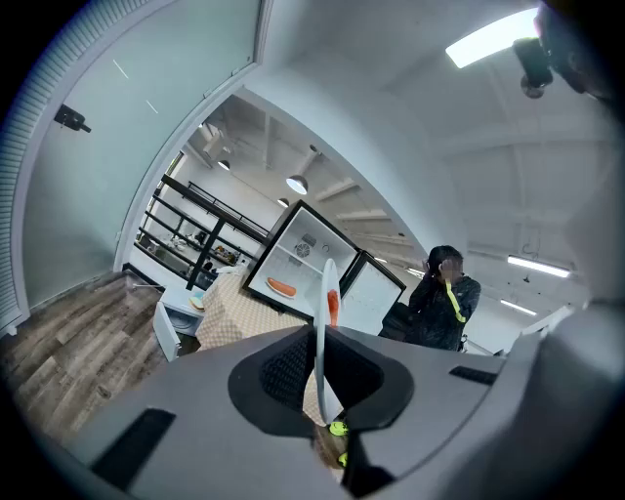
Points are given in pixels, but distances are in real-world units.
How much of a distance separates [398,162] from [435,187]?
89.3cm

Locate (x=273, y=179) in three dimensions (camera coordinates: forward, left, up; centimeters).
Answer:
(496.0, 144.8, 263.0)

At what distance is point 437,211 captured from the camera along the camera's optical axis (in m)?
2.046

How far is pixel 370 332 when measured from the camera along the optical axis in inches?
30.80

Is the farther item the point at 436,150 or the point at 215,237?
the point at 436,150

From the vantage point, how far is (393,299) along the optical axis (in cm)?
80.4

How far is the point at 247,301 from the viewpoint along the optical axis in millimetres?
598

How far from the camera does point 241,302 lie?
0.563 metres

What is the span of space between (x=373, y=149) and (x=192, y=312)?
7.966ft

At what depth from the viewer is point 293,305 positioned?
720 millimetres

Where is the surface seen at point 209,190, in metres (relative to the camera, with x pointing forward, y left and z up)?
(4.562, 3.848, 2.233)

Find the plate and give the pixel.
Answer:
(323,304)

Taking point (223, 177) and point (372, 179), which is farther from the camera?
point (223, 177)

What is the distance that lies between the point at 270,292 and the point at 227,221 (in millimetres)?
908

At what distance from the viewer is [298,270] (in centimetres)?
88.4

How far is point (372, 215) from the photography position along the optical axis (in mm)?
3960

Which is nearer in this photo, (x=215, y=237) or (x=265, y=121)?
(x=215, y=237)

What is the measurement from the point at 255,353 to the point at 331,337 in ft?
0.160
